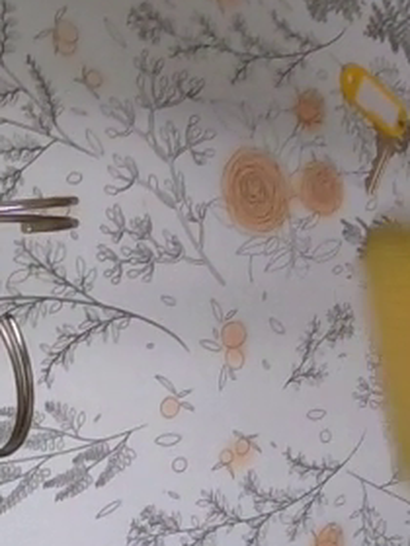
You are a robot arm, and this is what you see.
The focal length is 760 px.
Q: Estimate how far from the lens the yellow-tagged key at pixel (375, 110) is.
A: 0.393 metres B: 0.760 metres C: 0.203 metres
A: A
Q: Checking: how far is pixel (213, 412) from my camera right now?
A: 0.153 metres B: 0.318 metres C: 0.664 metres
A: B
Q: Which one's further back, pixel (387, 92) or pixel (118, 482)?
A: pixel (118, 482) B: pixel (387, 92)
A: B
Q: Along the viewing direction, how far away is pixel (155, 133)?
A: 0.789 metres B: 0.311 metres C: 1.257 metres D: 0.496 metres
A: B
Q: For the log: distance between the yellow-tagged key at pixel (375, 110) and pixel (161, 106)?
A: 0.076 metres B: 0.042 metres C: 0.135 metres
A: C
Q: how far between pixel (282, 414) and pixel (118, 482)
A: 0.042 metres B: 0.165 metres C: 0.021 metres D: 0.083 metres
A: D
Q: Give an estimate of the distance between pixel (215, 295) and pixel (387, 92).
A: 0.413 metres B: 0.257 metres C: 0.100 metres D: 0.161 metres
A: D
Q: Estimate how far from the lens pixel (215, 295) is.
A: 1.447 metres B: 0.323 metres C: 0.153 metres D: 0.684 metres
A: B
